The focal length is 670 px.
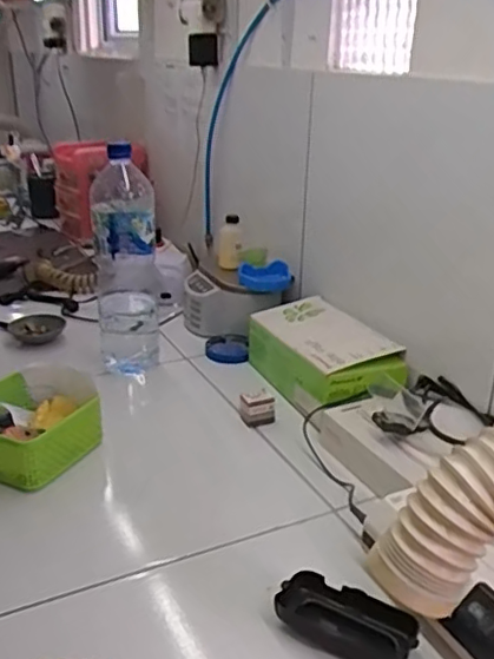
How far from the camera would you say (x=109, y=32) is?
2.214 meters

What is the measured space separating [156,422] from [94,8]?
4.919 ft

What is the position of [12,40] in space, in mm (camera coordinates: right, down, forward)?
(-815, -1002, 2354)

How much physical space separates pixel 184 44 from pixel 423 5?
0.565 meters

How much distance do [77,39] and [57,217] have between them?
883 mm

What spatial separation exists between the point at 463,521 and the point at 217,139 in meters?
1.033

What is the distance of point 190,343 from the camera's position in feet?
3.996

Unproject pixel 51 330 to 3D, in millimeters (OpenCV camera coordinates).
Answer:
(-314, 2, 1075)

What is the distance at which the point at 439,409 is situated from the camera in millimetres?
727

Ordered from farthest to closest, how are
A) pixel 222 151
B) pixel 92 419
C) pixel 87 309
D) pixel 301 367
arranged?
pixel 222 151
pixel 87 309
pixel 301 367
pixel 92 419

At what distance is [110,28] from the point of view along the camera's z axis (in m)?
2.174

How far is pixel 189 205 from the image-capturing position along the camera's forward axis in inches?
55.44

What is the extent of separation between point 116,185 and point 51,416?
0.331 meters

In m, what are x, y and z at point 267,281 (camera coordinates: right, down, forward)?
(0.031, -0.075, 1.060)

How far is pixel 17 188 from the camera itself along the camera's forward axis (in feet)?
6.826

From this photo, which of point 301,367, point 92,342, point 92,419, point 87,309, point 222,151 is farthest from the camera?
point 222,151

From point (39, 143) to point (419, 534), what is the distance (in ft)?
8.251

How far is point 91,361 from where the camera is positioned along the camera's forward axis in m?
1.017

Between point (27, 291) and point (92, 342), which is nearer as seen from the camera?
point (92, 342)

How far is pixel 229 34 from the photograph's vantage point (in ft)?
4.043

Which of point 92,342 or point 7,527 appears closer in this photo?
point 7,527

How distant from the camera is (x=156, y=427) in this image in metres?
1.025

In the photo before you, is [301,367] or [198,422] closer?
[301,367]
